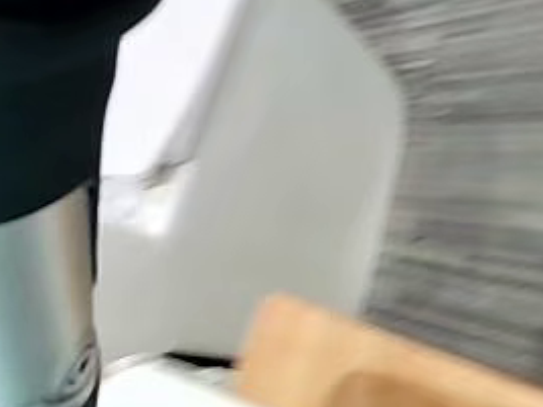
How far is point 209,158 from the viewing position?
25.35 inches

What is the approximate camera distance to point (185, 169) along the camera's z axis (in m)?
0.63

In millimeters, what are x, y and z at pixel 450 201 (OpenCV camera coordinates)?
(237, -4, 840)

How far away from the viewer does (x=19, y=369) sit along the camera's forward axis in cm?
7.1

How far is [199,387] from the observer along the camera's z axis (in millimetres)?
258

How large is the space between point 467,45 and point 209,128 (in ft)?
1.49

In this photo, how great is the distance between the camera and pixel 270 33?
27.23 inches

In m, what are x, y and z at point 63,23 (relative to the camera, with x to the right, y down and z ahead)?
(-0.017, -0.015, 0.053)

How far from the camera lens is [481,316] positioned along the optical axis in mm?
757

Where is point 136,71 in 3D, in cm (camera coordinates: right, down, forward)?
(-16.4, -16.2, 77.4)

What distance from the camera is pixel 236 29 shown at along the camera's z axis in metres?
0.65

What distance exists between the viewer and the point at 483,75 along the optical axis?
85.5cm

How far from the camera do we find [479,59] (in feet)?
2.85
